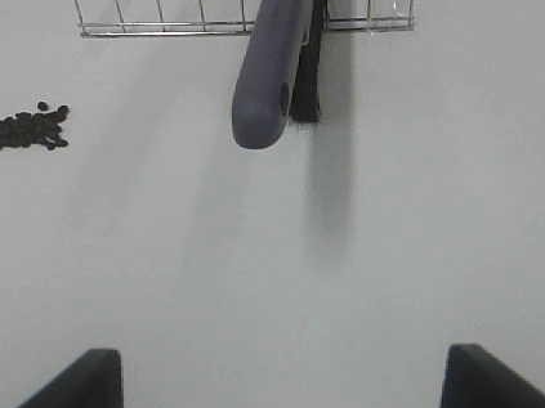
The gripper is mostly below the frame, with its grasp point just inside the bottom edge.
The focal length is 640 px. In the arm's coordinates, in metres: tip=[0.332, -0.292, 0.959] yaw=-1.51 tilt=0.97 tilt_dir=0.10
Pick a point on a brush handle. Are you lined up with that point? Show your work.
Brush handle: at (275, 53)
Spot straight below the gripper: below the image
Offset right in the image ≈ -0.003 m
Offset up in the image ≈ 0.229 m
Image right, in the arm's axes = (cos(yaw), sin(yaw)) = (cos(-1.51), sin(-1.51)) = (0.061, -0.998)
Image up, in the arm's axes = (-sin(yaw), cos(yaw)) = (0.998, 0.061)
Move = offset right × image right + offset up × image up = -0.003 × (0.061, -0.998) + 0.229 × (0.998, 0.061) = (0.228, 0.017) m
Goal = tip + move = (0.332, -0.292) + (0.228, 0.017) = (0.560, -0.275) m
Distance to move = √(0.228² + 0.017²) = 0.229 m
Lined up (within 0.02 m)? 0.229 ≥ 0.02, so no
